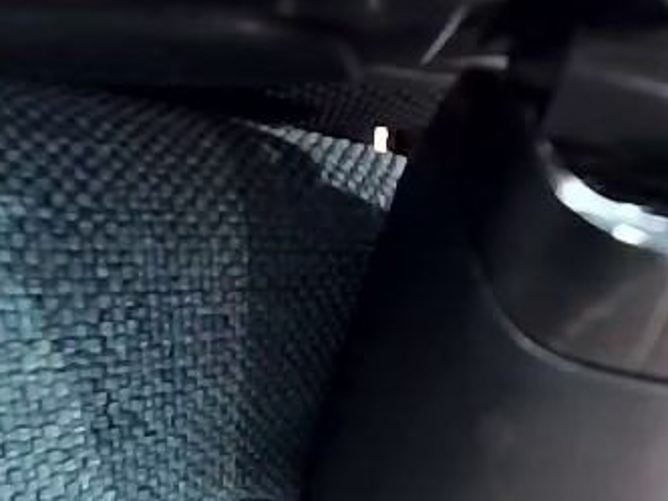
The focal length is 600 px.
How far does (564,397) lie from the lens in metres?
0.056

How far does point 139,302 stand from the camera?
0.060 metres

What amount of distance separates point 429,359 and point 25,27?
0.048 meters

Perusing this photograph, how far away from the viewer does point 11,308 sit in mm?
55

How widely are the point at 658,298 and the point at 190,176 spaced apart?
4.5cm

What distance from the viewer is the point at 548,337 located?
0.055m

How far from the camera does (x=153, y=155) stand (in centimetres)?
6.2

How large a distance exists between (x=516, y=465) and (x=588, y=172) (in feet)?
0.096

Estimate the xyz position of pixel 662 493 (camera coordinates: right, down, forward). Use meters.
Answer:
(0.034, 0.025, 0.063)

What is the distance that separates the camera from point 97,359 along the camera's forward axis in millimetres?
58

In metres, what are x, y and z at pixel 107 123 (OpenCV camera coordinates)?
(-0.023, -0.013, 0.061)

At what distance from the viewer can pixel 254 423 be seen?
6.9 centimetres

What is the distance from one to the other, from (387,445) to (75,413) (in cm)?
3.3

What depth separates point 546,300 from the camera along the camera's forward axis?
0.177 ft

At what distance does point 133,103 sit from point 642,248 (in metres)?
0.050

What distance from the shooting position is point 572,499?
61 millimetres

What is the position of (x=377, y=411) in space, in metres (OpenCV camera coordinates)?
(0.005, 0.018, 0.065)

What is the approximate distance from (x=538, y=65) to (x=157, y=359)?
0.151ft
